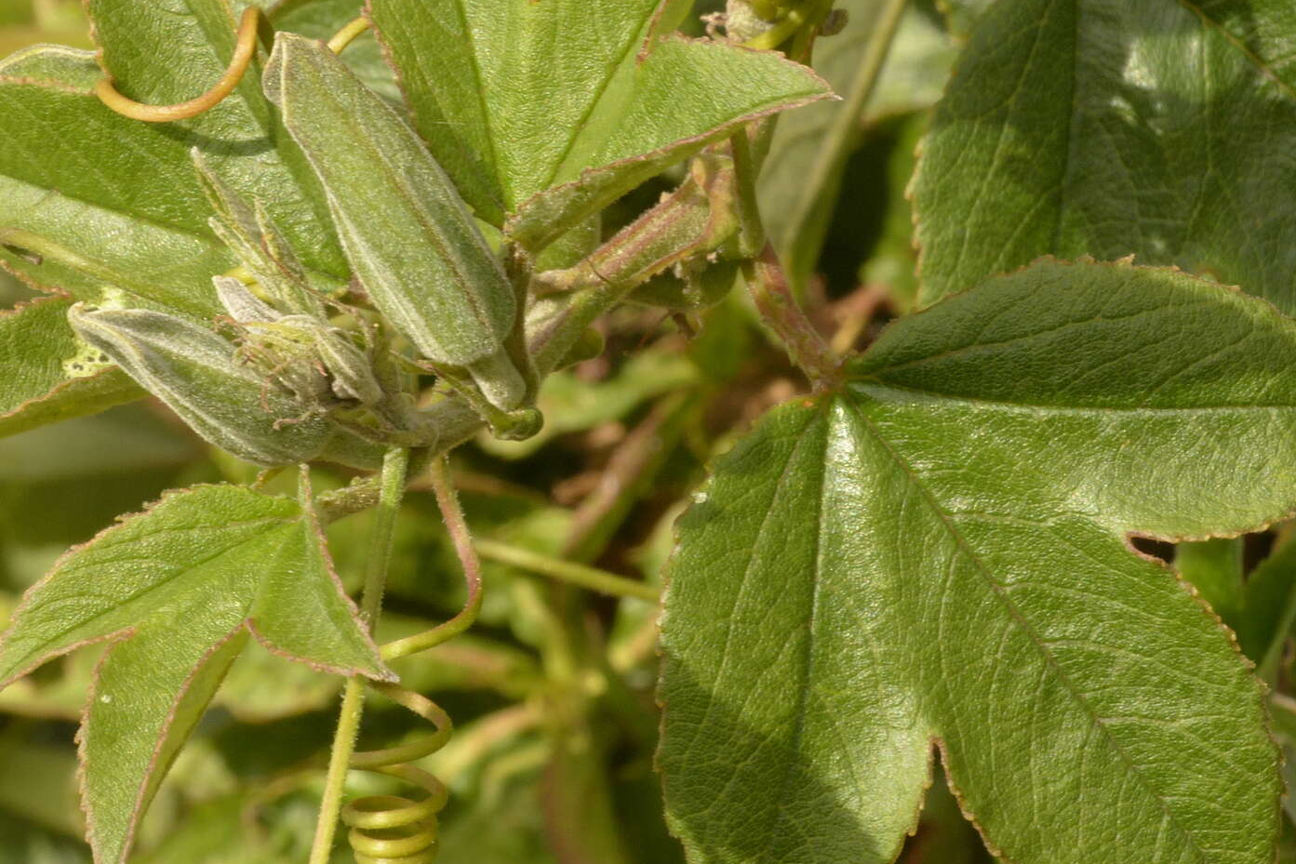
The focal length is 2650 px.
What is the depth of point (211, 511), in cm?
28.4
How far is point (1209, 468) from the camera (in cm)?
28.6
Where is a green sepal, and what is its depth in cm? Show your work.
Location: (221, 389)
Edge pixels: (73, 309), (378, 465)
Apparent size = sqrt((378 - 73)**2 + (465 - 309)**2) = 343 px
Actual size ~ 3.5 cm
Depth = focal length * actual size / apparent size = 2650 * 3.5 / 343 = 27.0 cm
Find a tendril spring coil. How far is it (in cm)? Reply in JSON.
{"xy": [412, 819], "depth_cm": 29.0}
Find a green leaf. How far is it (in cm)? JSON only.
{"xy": [995, 600], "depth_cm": 29.2}
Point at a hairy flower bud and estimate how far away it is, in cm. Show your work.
Location: (401, 218)
Edge pixels: (283, 34), (519, 404)
Apparent size = sqrt((519 - 283)**2 + (404 - 34)**2) = 439 px
Actual size ~ 4.4 cm
Depth = focal length * actual size / apparent size = 2650 * 4.4 / 439 = 26.6 cm
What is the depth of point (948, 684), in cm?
29.3
